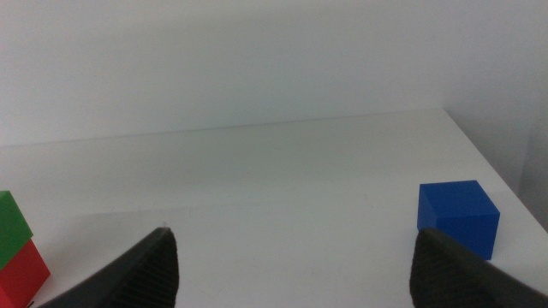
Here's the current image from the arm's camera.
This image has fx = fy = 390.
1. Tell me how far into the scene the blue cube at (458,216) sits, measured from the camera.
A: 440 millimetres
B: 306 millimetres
B
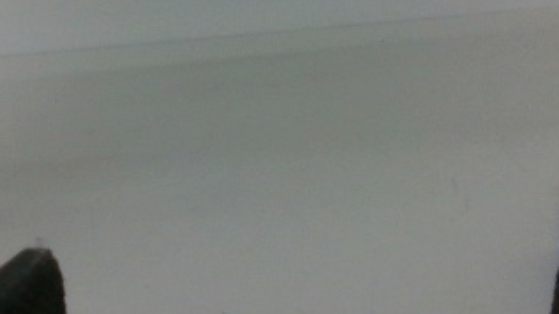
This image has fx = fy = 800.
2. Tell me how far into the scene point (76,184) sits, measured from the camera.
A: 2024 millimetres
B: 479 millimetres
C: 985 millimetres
B
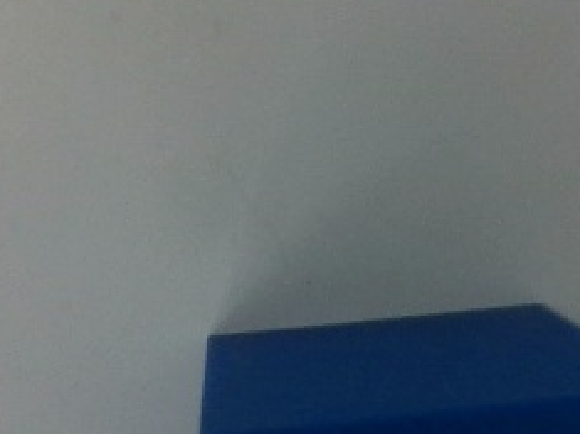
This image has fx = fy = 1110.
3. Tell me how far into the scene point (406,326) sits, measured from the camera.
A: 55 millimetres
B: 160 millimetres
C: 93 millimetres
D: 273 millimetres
B
